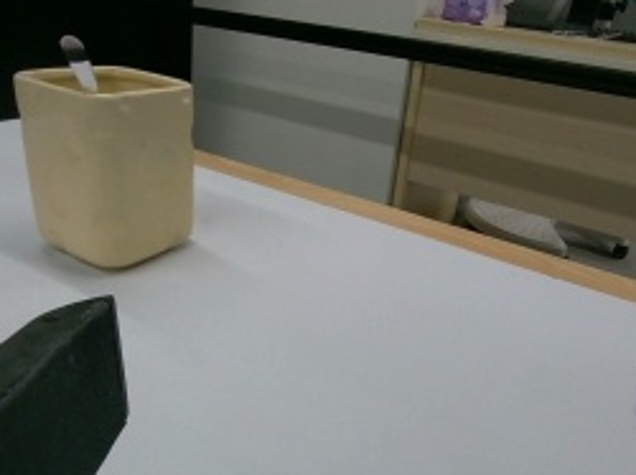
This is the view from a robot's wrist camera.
Does the right half of the photo contain less or more of the cream square cup near (108, 168) than the left half?
=> less
Would the thin dark-tipped stick near (75, 62) get closer to the centre if the camera's view shifted left?
=> yes
If the cream square cup near (108, 168) had to be moved to sit on the centre marker, should it go left or right?
=> right
Which side should I shove the thin dark-tipped stick near (75, 62) from, left or right, so it slides out of the frame across the closer side edge?
=> right
